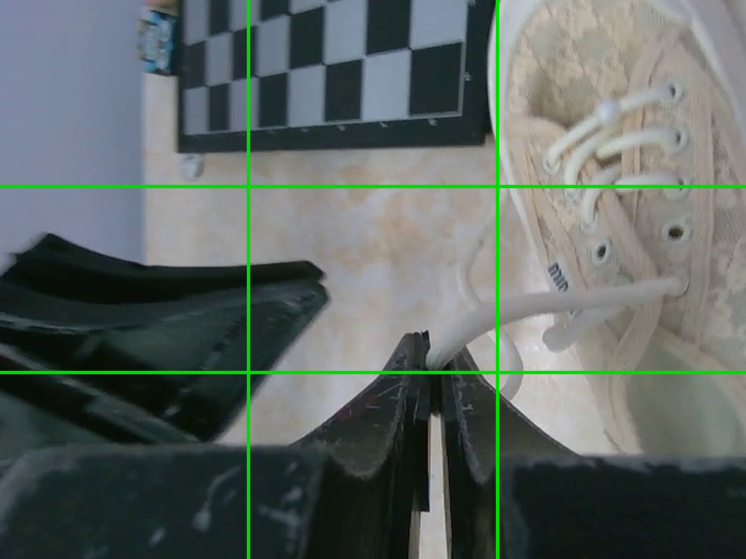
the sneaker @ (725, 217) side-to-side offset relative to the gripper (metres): right: 0.09
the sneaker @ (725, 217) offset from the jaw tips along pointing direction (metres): 0.03
